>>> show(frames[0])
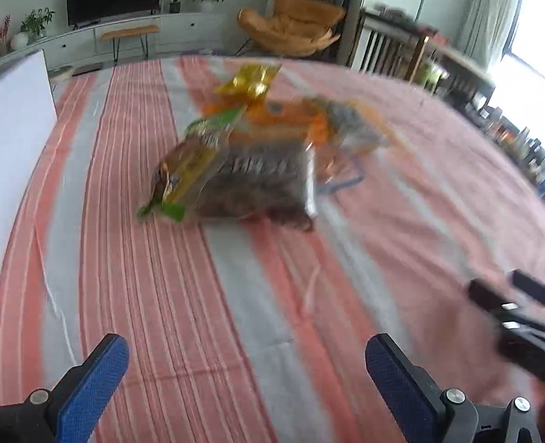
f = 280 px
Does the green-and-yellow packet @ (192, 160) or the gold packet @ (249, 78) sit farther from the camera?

That would be the gold packet.

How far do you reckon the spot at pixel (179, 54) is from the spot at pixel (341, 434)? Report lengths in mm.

Looks like 2624 mm.

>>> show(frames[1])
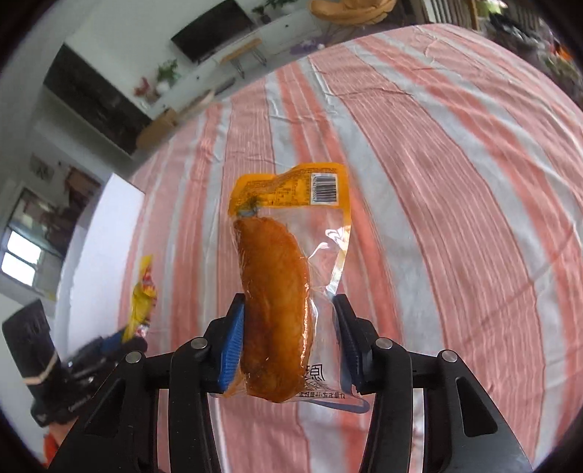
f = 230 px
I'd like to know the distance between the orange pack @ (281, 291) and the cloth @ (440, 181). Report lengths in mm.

Approximately 162 mm.

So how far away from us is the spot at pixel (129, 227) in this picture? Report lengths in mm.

385 mm.

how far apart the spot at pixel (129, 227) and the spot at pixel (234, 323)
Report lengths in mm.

About 430 mm.

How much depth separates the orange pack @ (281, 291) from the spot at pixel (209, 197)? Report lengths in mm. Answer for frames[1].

193 mm farther.

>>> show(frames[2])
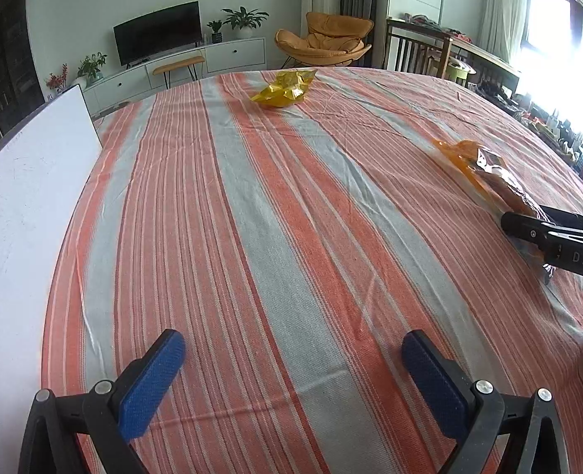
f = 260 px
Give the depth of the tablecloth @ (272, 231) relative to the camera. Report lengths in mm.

It's 148 mm away.

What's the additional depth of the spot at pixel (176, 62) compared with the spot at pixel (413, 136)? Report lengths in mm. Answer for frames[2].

1604 mm farther.

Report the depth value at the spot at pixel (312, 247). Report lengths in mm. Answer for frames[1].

Approximately 117 mm.

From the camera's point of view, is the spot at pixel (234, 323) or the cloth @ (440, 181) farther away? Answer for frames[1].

It would be the cloth @ (440, 181).

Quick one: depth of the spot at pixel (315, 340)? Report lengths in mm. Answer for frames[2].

Looks like 107 mm.

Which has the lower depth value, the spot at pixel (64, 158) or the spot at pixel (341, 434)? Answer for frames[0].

That would be the spot at pixel (341, 434).

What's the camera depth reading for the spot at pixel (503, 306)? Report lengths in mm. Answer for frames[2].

Looks like 112 mm.

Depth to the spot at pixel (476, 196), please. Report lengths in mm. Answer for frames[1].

Maybe 139 mm.

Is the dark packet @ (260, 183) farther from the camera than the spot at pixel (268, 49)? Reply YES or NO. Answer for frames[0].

NO

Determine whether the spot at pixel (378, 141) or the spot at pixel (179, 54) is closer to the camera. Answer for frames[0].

the spot at pixel (378, 141)

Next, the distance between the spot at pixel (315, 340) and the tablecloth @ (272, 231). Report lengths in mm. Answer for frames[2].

The distance is about 68 mm.

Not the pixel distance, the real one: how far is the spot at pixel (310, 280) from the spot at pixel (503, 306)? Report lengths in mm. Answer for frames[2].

I get 123 mm.

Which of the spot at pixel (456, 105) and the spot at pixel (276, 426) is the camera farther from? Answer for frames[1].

It's the spot at pixel (456, 105).

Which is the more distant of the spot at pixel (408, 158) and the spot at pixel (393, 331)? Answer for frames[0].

I'd go with the spot at pixel (408, 158).

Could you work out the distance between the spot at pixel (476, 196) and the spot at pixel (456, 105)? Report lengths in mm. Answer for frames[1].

Straight line: 132 mm.

